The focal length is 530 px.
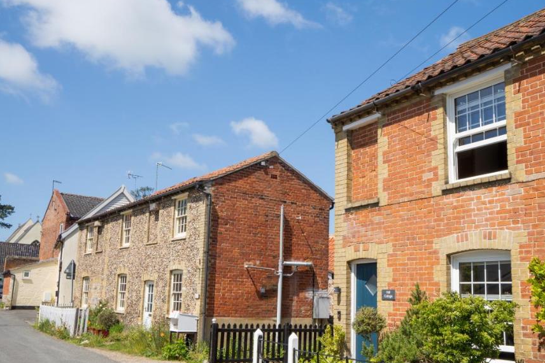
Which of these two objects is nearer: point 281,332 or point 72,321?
point 281,332

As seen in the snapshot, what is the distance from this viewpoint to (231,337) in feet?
51.1

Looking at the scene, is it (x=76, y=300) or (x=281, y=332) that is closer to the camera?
(x=281, y=332)

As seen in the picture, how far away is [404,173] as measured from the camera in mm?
10731

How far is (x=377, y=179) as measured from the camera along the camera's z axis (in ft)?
37.8

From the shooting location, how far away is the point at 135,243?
23.1 m

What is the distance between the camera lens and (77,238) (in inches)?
1206

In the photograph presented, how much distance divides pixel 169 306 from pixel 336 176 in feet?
32.6

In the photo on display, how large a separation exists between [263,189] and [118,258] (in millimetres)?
9030

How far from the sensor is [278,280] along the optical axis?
1929 centimetres

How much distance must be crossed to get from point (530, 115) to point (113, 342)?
17.0 metres

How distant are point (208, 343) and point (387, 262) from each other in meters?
8.12

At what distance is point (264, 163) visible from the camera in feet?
65.3

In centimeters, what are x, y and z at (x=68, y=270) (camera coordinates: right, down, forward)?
(-1087, 478, 2834)

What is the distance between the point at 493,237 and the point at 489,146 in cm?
176

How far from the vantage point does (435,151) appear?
10097 mm

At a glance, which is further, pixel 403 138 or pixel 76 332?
pixel 76 332

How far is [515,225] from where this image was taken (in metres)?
8.46

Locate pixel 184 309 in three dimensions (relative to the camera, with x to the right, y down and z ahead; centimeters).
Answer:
(-306, 446, 1832)

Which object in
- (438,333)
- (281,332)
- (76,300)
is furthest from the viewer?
(76,300)

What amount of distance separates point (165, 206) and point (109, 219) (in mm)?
6430

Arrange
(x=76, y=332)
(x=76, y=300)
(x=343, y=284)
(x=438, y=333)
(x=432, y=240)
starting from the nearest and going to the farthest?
(x=438, y=333) → (x=432, y=240) → (x=343, y=284) → (x=76, y=332) → (x=76, y=300)

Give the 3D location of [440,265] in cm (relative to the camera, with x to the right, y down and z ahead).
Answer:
(306, 153, 955)
